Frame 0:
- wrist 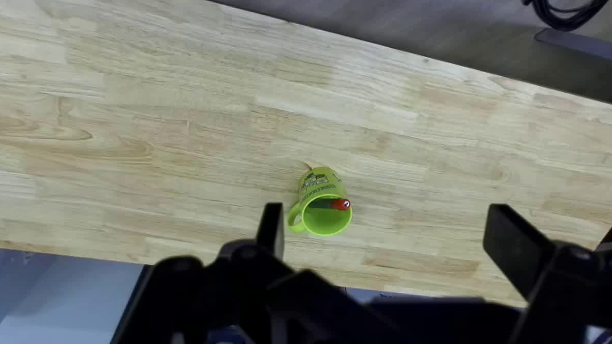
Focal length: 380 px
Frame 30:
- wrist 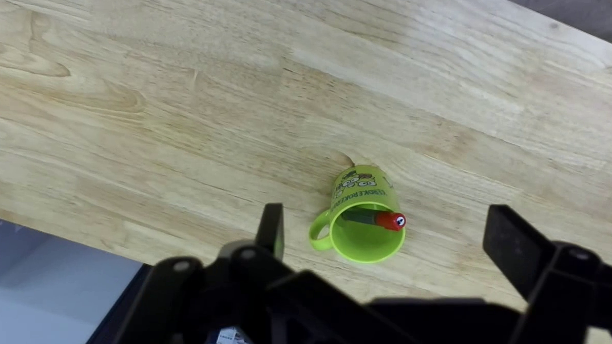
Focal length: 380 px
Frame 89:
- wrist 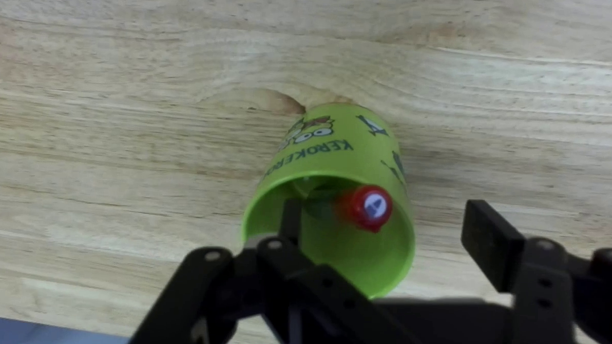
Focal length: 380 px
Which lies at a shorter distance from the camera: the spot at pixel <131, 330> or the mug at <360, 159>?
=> mug at <360, 159>
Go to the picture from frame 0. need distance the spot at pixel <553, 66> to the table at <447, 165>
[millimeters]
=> 1054
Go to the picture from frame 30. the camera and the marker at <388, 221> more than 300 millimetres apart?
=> Yep
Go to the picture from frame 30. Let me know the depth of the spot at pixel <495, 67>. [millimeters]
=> 424
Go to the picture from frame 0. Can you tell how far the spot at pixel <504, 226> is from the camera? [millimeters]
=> 142
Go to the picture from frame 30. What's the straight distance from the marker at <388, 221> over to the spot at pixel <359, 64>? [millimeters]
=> 184
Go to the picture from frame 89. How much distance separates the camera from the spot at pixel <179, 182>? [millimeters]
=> 302
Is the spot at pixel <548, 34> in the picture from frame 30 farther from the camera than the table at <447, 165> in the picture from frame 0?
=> Nope
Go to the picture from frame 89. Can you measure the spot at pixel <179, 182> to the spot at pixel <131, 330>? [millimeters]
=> 213
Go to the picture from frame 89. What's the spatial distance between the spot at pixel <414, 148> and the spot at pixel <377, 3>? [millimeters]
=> 96
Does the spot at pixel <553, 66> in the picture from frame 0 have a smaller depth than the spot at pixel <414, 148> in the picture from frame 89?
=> Nope
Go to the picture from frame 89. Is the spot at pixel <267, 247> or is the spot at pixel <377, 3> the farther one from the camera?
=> spot at pixel <377, 3>
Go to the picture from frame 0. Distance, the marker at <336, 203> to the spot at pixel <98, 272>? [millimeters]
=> 1193
